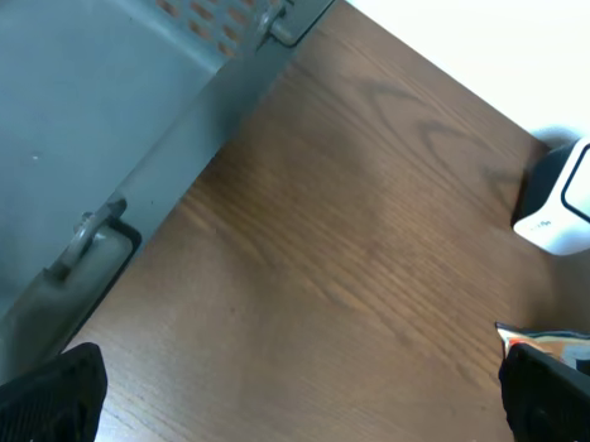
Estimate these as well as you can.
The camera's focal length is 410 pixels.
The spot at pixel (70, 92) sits 37.1 cm from the camera.
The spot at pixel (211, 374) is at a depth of 37.3 cm.
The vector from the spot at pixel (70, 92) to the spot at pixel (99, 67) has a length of 3.7 cm.
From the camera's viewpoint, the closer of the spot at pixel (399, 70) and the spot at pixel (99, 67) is the spot at pixel (99, 67).
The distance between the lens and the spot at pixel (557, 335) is 49.1 cm.
